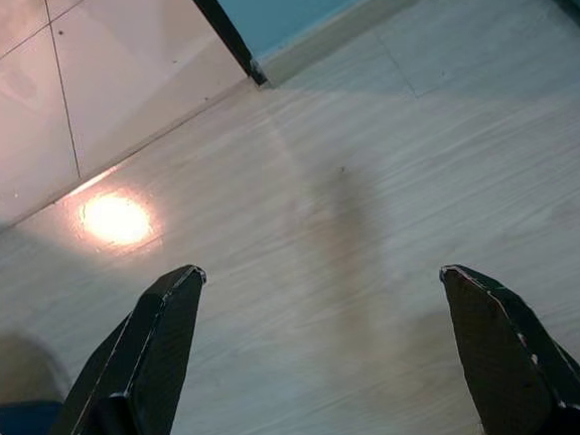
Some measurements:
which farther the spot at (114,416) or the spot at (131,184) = the spot at (131,184)
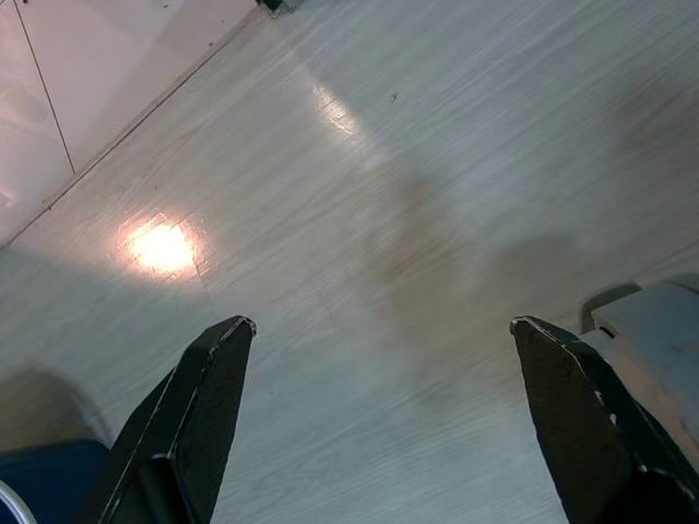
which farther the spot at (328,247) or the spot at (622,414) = the spot at (328,247)
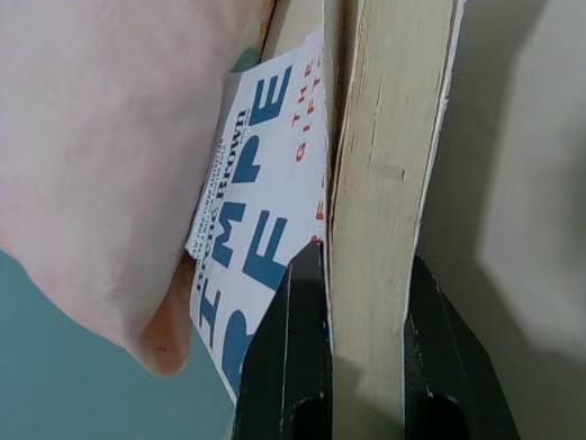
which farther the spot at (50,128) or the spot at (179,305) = the spot at (179,305)
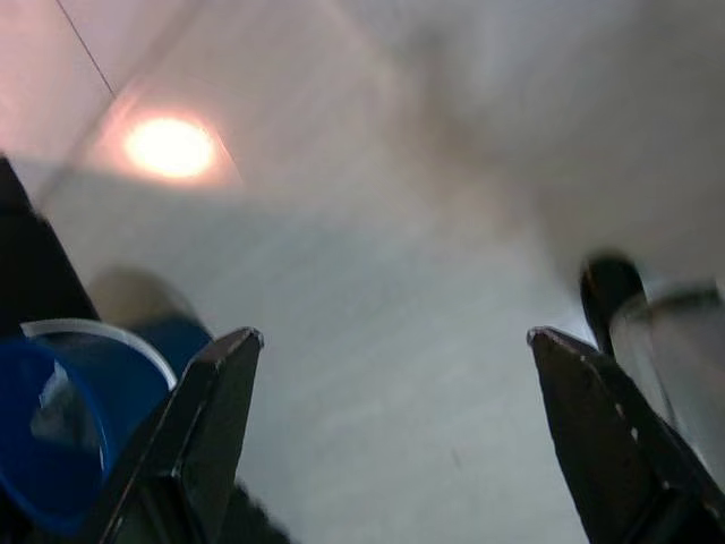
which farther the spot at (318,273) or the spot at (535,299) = the spot at (318,273)
